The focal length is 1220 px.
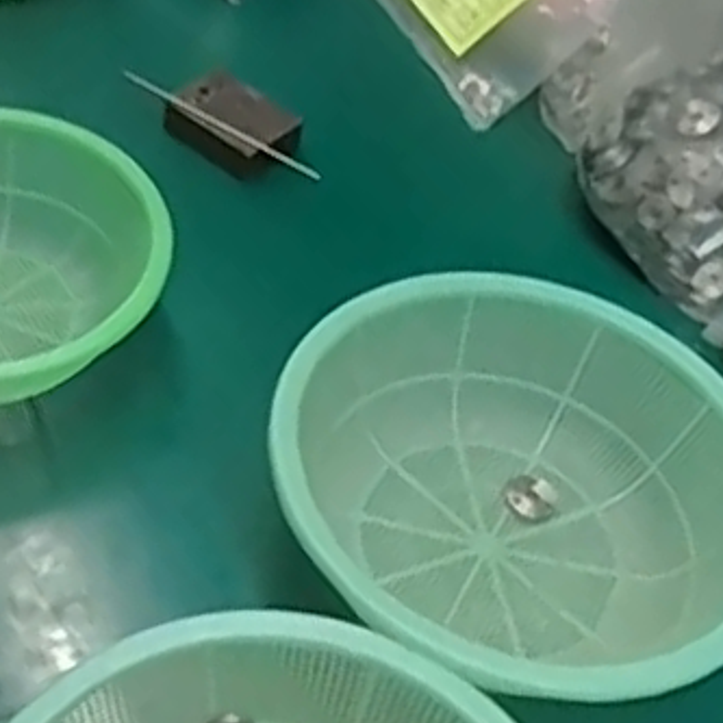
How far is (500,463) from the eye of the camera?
0.539 m

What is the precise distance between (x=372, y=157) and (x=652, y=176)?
0.172 m

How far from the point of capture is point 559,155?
0.691 metres

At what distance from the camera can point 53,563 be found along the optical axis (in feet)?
1.521

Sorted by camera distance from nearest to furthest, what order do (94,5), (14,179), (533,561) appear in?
(533,561) < (14,179) < (94,5)

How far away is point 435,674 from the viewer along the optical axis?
1.270 feet

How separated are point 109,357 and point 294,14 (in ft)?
1.065

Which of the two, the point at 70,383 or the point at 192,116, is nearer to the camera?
the point at 70,383

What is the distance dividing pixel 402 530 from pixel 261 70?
1.162ft

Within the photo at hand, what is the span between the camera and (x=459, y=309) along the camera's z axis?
0.530 m

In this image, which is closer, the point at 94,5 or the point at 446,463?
the point at 446,463

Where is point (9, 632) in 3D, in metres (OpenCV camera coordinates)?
(-0.130, 0.101, 0.438)

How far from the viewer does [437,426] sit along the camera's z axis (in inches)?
21.08

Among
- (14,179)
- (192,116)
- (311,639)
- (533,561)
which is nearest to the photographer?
(311,639)

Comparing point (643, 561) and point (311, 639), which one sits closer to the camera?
point (311, 639)

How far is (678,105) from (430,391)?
0.204 meters

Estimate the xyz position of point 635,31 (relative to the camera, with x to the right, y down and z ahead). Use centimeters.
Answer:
(14.1, -17.2, 66.8)

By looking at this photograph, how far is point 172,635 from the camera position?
0.386 meters

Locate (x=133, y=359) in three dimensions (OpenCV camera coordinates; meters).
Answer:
(-0.102, -0.001, 0.536)

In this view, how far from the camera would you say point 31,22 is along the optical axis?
0.729 m

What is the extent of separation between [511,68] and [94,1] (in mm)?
255

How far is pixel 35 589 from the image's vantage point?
452mm

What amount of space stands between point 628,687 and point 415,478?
149mm
